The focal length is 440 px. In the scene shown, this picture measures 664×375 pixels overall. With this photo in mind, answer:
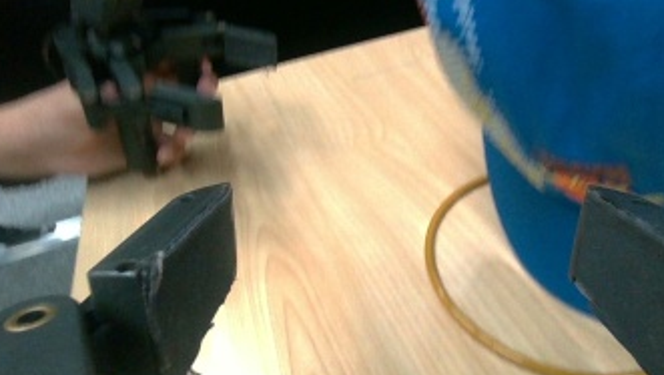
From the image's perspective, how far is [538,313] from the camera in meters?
0.226

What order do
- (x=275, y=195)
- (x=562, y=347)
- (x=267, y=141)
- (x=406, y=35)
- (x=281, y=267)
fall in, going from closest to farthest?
(x=562, y=347)
(x=281, y=267)
(x=275, y=195)
(x=267, y=141)
(x=406, y=35)

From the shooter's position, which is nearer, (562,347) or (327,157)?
(562,347)

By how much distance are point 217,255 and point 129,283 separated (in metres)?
0.025

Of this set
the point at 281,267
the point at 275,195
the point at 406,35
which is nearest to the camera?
the point at 281,267

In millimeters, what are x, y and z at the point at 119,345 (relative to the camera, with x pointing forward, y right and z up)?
(68, -32, -24)

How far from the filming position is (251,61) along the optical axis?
0.336m

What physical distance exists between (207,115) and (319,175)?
11.5 centimetres

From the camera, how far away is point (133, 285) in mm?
64

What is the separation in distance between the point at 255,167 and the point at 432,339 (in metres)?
0.203

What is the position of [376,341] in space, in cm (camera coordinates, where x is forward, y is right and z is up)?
(22.9, 2.4, -8.2)

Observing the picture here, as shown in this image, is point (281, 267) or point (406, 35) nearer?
point (281, 267)

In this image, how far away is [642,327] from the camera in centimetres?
7.1

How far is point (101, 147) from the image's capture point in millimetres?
351

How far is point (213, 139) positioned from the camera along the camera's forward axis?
406 millimetres

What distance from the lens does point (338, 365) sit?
0.222m

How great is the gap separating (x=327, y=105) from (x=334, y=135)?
0.180ft

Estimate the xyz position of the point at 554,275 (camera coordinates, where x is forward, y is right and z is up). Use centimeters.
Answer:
(22.4, 11.8, -4.7)

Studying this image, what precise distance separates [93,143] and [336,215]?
0.648 ft

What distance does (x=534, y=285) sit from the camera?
240mm

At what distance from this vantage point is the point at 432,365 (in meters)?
0.214

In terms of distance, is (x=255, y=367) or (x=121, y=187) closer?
(x=255, y=367)

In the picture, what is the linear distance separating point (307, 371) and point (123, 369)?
167mm
